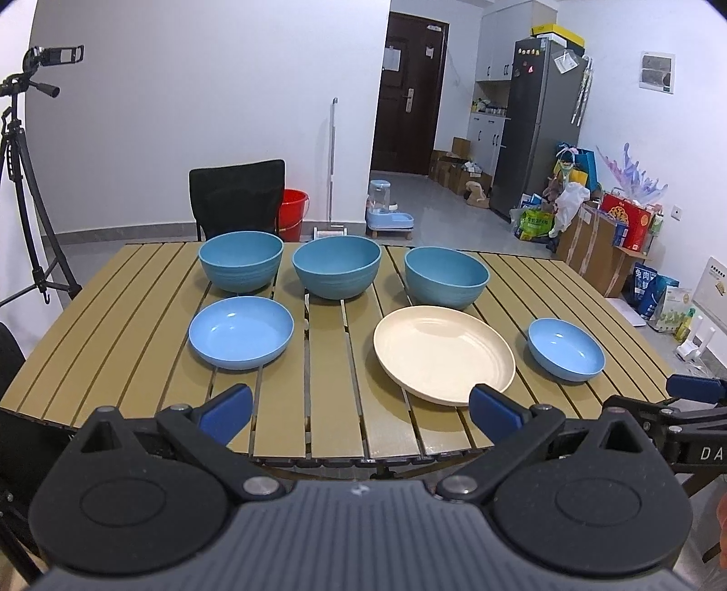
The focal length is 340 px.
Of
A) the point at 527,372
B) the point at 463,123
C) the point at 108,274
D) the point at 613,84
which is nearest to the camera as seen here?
the point at 527,372

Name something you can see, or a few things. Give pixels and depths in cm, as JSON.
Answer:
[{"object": "cream plate", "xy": [443, 359], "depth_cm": 44.9}]

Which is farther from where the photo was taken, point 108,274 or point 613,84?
point 613,84

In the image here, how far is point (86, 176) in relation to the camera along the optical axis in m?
1.558

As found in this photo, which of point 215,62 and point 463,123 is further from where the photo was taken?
point 463,123

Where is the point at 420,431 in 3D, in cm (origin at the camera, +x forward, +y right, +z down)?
(35.0, 6.4, 14.0)

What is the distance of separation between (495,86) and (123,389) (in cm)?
442.2

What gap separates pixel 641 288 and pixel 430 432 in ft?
7.366

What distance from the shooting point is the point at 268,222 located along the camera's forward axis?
1.208m

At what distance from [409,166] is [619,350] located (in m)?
3.983

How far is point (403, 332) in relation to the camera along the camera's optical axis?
480mm

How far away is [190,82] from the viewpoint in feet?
4.643

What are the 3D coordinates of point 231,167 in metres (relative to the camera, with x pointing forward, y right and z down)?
(1.026, -0.442, -0.461)

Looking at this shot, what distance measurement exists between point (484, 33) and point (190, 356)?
4.612 m

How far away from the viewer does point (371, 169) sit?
13.091ft

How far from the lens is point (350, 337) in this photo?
1.580 feet

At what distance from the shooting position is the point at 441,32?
3.077 metres

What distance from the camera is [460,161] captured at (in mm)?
3767
